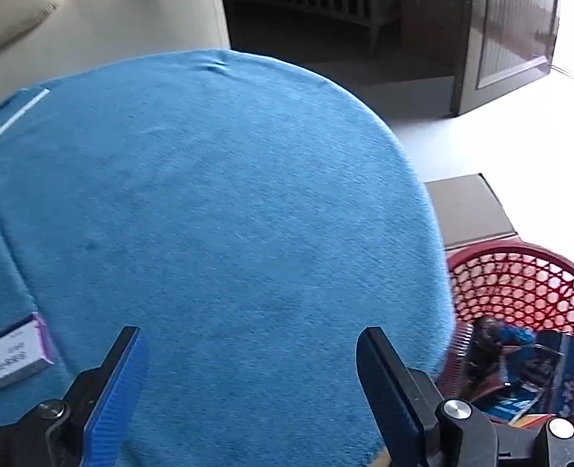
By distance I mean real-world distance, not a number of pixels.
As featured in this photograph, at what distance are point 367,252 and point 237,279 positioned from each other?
0.102 meters

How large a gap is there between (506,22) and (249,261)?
5.220ft

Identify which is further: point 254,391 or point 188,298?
point 188,298

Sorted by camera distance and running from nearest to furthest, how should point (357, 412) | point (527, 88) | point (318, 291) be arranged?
1. point (357, 412)
2. point (318, 291)
3. point (527, 88)

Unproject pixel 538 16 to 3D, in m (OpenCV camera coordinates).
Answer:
(1.221, -1.009, 1.320)

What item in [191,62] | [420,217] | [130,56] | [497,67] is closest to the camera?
[420,217]

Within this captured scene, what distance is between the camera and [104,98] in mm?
531

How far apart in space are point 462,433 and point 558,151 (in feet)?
5.358

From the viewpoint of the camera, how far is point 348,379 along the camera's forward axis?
9.09 inches

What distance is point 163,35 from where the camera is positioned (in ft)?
2.442

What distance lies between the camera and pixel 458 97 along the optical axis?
1.375 m

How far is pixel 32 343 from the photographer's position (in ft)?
0.797

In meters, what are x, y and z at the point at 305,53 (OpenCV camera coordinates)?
(0.113, -0.942, 1.876)

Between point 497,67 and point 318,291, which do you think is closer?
point 318,291

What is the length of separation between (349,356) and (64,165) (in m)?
0.403

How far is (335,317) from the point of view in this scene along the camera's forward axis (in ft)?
0.856

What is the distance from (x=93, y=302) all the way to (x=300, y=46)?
1989 mm

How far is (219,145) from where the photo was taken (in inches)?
15.95

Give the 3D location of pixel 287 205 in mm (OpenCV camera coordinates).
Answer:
(1, -24, 335)

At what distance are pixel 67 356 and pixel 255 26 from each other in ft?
7.941

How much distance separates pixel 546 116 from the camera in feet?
4.617

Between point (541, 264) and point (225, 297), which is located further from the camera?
point (541, 264)

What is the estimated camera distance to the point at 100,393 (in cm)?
8.0
